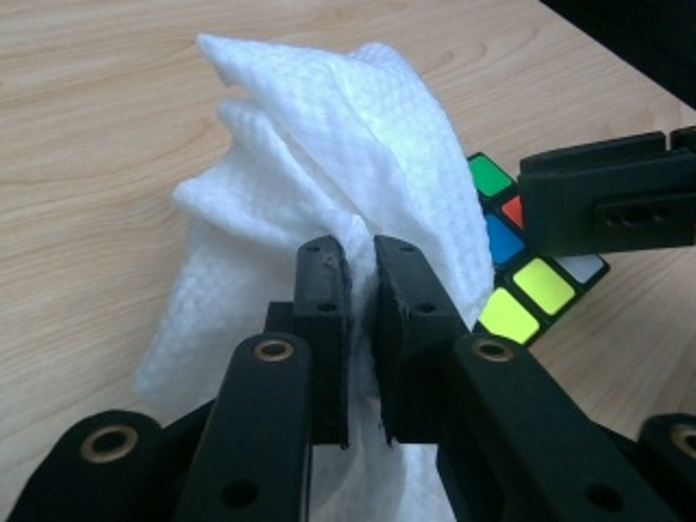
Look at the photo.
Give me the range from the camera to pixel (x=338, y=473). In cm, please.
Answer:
8.7
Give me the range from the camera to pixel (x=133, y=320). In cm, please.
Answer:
15.7
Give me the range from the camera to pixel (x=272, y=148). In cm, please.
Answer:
9.5
